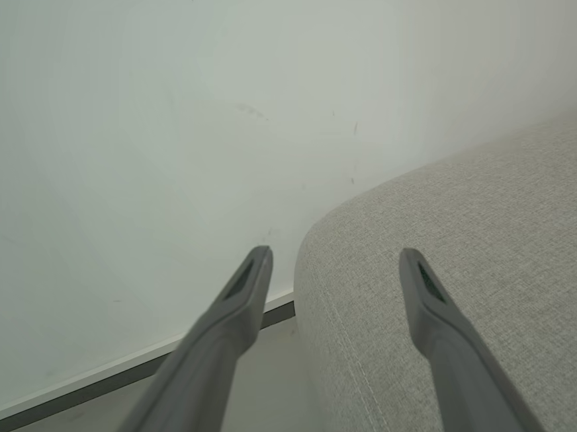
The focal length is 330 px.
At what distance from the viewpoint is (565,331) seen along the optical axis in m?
0.136

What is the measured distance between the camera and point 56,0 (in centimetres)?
45.1

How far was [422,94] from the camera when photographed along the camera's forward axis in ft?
1.848

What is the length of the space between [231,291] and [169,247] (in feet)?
1.816

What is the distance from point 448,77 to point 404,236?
445mm

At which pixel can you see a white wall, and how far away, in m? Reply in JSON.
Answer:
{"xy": [115, 104], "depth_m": 0.508}

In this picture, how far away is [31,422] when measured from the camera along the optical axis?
69.8cm

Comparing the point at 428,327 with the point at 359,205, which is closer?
the point at 428,327

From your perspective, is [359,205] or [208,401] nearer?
[208,401]

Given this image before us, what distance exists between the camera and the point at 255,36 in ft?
1.630

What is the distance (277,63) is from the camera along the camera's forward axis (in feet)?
1.689

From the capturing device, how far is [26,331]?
626mm

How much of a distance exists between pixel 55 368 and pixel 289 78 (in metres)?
0.702

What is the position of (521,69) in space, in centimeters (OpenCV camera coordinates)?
(44.5, -28.6, 56.7)

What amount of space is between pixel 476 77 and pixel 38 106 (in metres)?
0.699

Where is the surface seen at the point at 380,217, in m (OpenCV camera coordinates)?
(0.087, 0.001, 0.300)

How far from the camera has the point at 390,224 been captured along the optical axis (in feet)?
0.917

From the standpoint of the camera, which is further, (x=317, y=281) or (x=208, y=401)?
(x=317, y=281)
